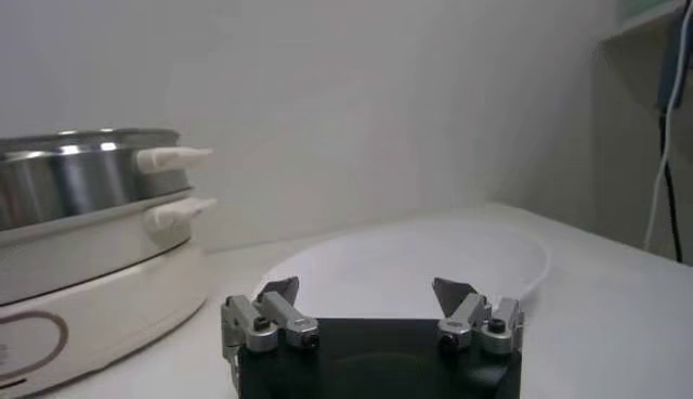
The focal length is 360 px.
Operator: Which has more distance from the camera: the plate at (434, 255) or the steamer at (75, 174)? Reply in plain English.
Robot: Looks like the plate.
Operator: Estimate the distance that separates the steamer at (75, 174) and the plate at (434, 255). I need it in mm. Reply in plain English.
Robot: I'd say 404 mm.
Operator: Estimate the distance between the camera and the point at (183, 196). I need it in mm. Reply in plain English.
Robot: Its depth is about 420 mm.
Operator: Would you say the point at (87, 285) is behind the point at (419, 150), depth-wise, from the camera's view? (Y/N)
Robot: N
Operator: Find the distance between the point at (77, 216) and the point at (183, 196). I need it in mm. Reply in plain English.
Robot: Roughly 118 mm.
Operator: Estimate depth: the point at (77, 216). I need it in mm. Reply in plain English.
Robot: 312 mm or so.
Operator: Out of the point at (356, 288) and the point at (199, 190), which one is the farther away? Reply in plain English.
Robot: The point at (199, 190), by depth.
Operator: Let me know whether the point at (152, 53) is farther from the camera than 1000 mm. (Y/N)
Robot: N
